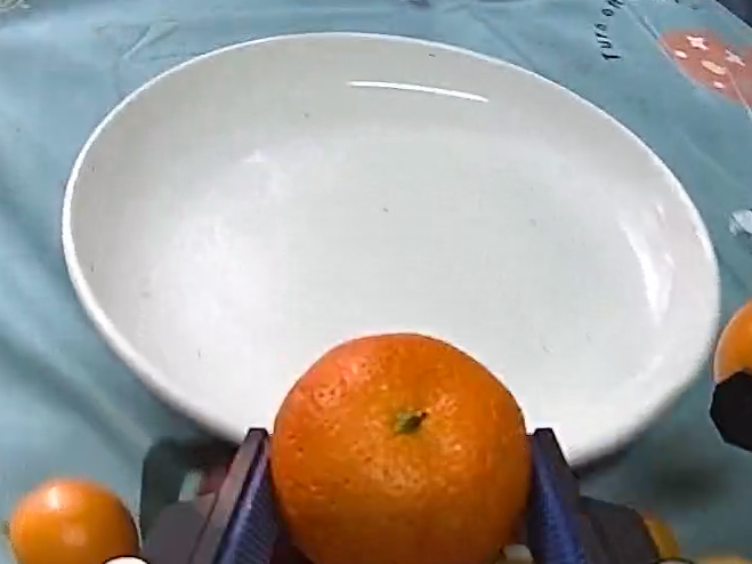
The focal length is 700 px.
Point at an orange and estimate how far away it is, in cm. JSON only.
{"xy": [399, 450], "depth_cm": 10.2}
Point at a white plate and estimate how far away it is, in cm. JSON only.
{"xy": [285, 198], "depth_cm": 29.9}
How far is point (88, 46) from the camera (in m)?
0.362
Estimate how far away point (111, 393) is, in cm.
22.2
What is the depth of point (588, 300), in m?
0.279
